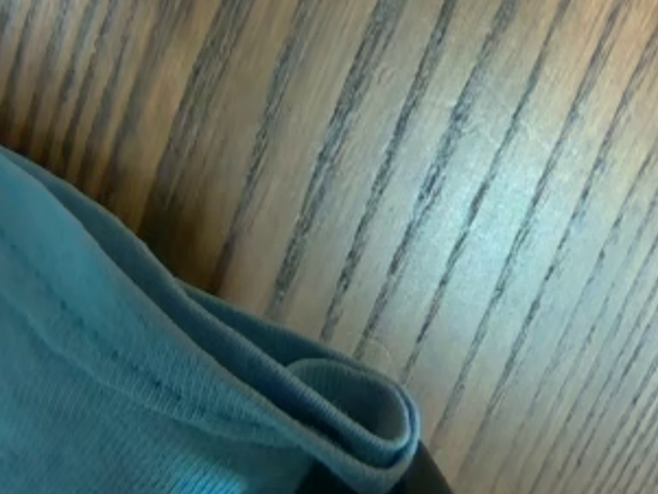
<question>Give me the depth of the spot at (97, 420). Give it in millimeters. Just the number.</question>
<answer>112</answer>
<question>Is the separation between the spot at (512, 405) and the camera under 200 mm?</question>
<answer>yes</answer>
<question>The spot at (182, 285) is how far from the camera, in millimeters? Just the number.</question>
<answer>117</answer>
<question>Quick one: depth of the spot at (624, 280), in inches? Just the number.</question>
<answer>5.7</answer>
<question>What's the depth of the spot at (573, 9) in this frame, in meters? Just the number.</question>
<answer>0.120</answer>
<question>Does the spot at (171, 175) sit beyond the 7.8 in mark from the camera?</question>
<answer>no</answer>
